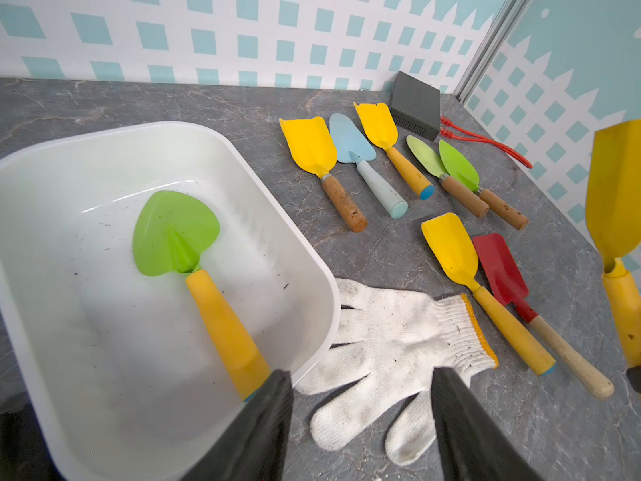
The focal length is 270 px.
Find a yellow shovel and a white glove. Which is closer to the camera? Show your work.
Yellow shovel: pixel (627, 147), depth ≈ 17.1 cm
White glove: pixel (403, 333), depth ≈ 27.2 cm
Depths: 17.1 < 27.2
Closer to the camera: yellow shovel
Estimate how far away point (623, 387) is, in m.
0.332
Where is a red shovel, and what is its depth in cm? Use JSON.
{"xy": [502, 273], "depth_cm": 37.2}
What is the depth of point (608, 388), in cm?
27.4
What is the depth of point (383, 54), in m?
0.546
